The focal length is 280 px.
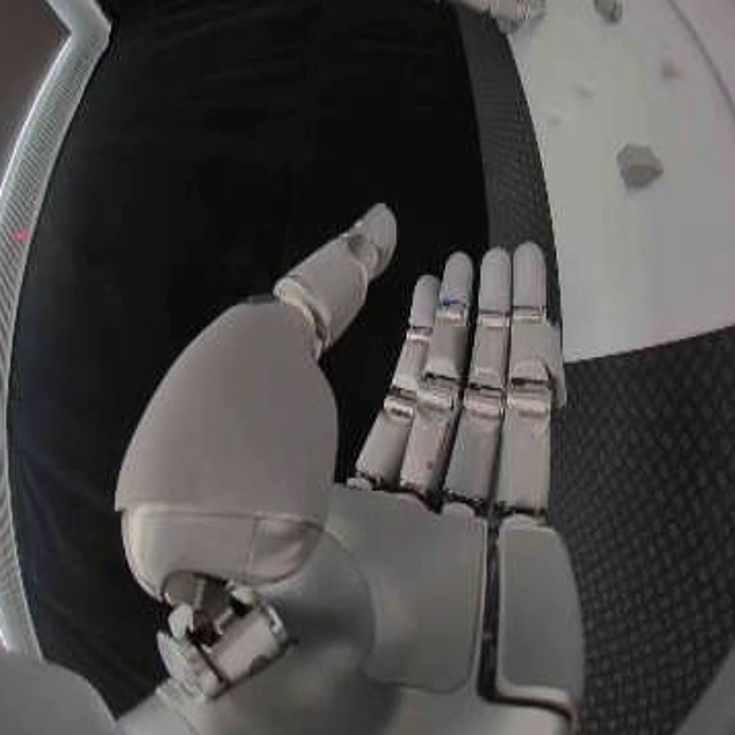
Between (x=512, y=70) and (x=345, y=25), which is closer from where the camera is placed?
(x=512, y=70)

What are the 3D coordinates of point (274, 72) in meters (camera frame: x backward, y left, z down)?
(-0.659, 0.287, -0.758)

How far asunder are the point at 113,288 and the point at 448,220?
0.93 metres

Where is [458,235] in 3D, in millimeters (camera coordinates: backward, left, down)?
(-577, -207, -231)

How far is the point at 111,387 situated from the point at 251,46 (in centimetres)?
103.9

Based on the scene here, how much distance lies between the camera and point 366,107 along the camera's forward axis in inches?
24.60

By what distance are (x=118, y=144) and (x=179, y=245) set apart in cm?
62.7

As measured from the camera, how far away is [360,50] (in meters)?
0.65

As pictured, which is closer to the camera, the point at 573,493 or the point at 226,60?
the point at 573,493

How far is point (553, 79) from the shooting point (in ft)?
0.49

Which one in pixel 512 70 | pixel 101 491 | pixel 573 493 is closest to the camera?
pixel 573 493

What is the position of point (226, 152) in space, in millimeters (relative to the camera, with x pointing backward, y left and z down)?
(-639, 401, -493)

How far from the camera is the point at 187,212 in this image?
2.055 ft

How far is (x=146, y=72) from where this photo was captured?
2.249 feet

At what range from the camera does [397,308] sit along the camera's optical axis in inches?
23.02

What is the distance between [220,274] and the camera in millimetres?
604

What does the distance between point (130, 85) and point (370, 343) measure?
4.727ft

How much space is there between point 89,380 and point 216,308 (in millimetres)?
481

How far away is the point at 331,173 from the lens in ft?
2.00

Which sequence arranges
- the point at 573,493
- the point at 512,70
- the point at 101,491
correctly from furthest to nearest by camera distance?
the point at 101,491
the point at 512,70
the point at 573,493

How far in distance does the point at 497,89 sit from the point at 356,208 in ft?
1.28

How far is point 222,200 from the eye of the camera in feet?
2.05
